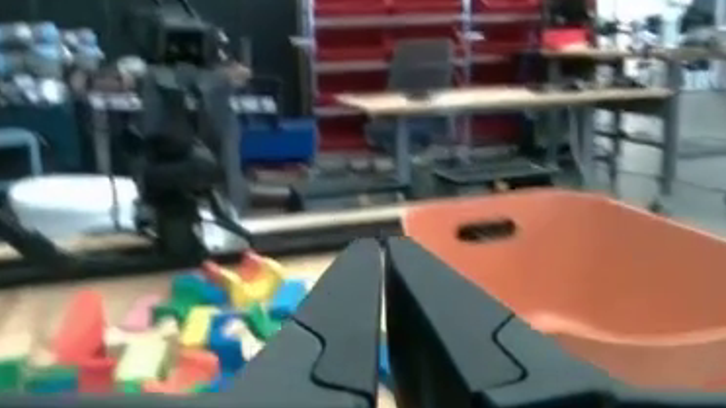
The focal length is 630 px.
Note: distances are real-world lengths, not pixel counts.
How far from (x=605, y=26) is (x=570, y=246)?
366.5cm

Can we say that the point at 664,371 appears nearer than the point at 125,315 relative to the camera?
Yes

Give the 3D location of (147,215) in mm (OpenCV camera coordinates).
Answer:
(-252, 13, 723)

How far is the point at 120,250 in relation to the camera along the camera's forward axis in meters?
0.739

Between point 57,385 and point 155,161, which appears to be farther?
point 155,161

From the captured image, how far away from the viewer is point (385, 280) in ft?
0.298

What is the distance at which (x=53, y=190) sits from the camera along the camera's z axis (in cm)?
214.9

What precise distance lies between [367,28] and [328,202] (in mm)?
1958

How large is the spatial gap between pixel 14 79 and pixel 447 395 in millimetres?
2935

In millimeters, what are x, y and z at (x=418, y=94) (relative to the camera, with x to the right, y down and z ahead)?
(308, -622, 3578)

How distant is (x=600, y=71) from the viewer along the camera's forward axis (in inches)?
147.86

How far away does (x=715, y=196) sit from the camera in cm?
368.3

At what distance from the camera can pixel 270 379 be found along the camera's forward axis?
6.2 centimetres

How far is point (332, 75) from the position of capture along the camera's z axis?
13.177 ft

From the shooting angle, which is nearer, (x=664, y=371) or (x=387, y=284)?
(x=387, y=284)

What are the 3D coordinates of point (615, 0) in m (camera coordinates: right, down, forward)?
(1.585, -1.283, 4.006)

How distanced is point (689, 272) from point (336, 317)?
0.460 metres

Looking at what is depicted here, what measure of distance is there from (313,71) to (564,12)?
1.601 metres

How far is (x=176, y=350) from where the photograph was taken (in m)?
0.523

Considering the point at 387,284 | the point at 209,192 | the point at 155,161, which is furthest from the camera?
the point at 209,192

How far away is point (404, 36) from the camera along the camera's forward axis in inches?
158.46

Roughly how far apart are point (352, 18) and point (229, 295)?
3.530m

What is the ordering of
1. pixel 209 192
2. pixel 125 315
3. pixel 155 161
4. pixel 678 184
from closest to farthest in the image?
pixel 125 315
pixel 155 161
pixel 209 192
pixel 678 184
